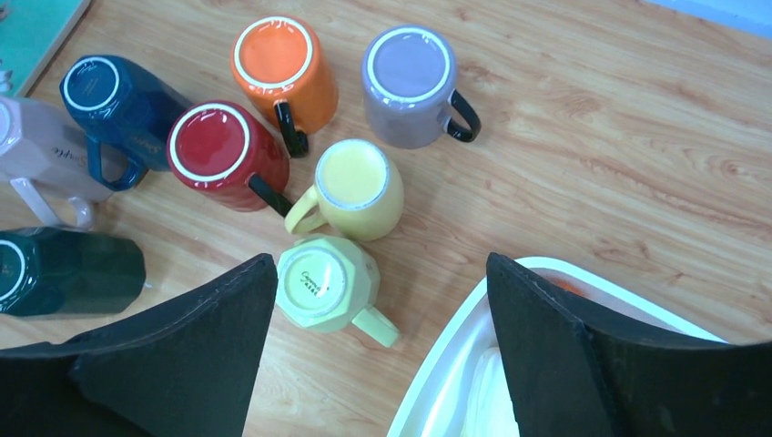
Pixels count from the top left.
Operator: If rows were numbered upward starting from the bottom edge, which of the green mug at 71,270 or the white mug at 44,157 would be in a higher-numbered row?
Robot: The white mug
Operator: If the left and right halves of the photo were swapped, would the green mug at 71,270 end up in the left half?
Robot: No
Operator: A scanner reads this picture one horizontal line at a time, beginning with the top line. Which of the white mug at 44,157 or the green mug at 71,270 does it reach first?
Robot: The white mug
